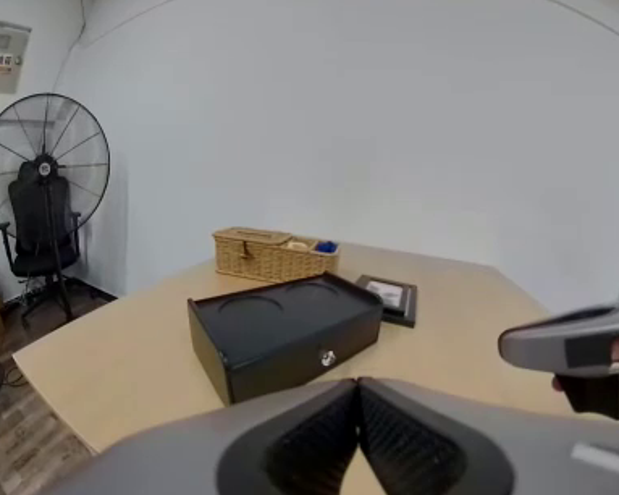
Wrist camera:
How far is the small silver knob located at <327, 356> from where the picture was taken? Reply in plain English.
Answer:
Measured from the camera, the small silver knob located at <327, 356> is 28.9 centimeters away.
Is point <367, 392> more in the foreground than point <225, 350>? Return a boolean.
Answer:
true
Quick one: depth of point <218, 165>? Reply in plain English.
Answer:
The scene depth at point <218, 165> is 121.5 centimeters.
